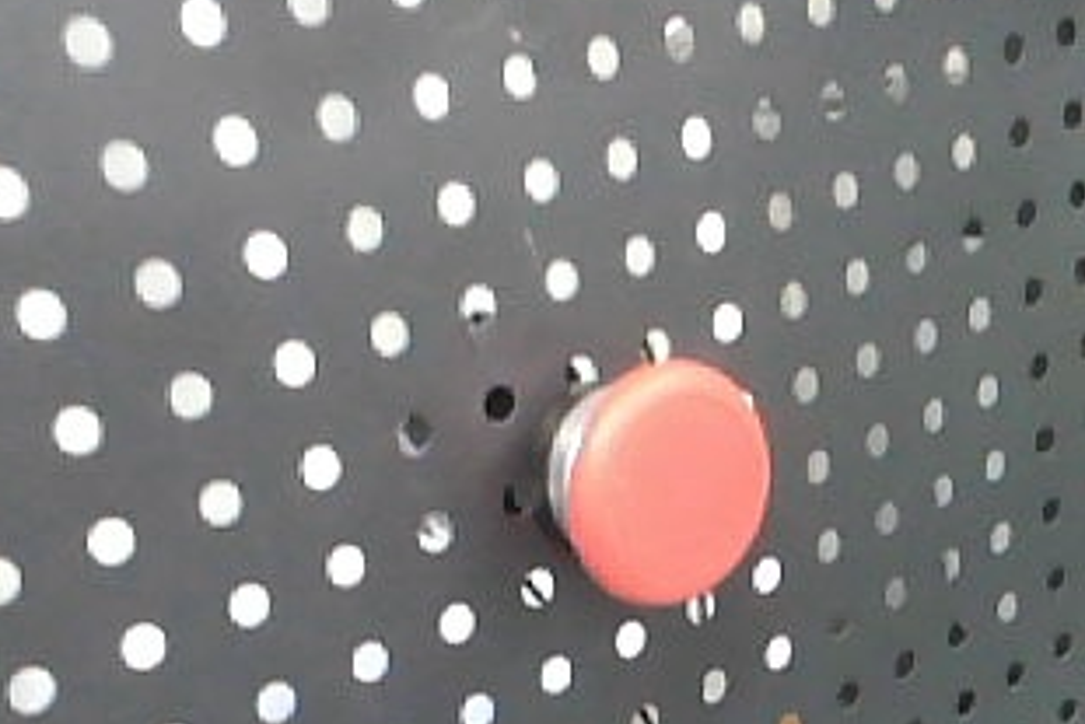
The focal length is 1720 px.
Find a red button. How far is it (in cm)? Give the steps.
Pixel: (663, 452)
Opposite edges: (615, 385), (719, 579)
Span in the image = sqrt((719 - 615)^2 + (579 - 385)^2) = 220 px
True span: about 3.7 cm
Distance = focal length * true span / span in the image = 1720 * 3.7 / 220 = 28.9 cm
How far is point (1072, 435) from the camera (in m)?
0.366
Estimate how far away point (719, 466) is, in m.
0.275
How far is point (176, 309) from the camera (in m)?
0.241
